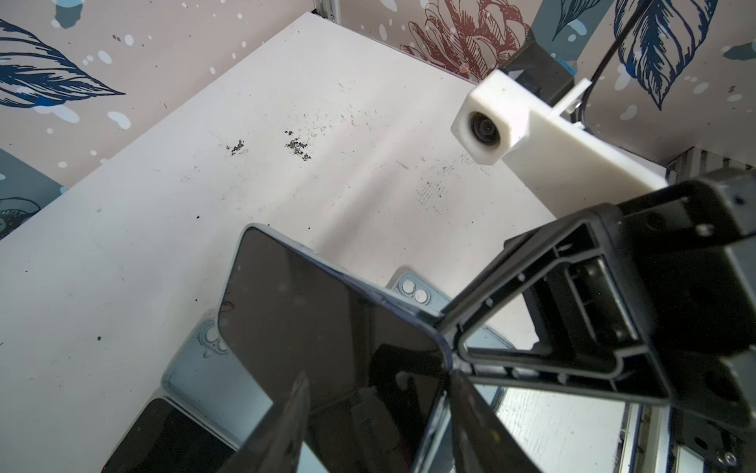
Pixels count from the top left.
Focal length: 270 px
**Give me the fingertip distance to the phone at pixel (368, 347).**
2.1 cm

